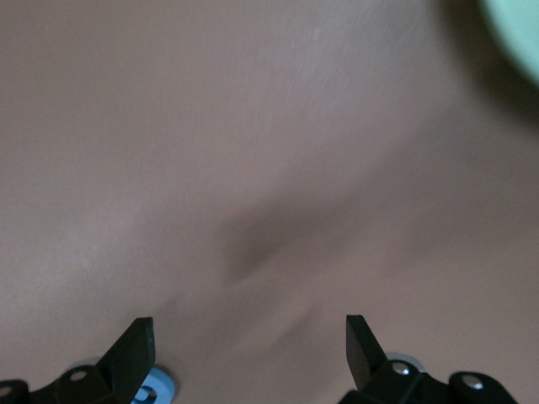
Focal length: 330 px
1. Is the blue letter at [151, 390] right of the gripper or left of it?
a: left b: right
a
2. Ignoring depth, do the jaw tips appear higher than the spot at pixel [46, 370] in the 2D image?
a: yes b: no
a
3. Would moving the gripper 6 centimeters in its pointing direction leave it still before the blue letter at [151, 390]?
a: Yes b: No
b
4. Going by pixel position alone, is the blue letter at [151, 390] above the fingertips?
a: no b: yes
a
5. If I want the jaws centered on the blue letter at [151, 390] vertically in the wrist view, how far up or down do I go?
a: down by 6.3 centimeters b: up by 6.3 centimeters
a
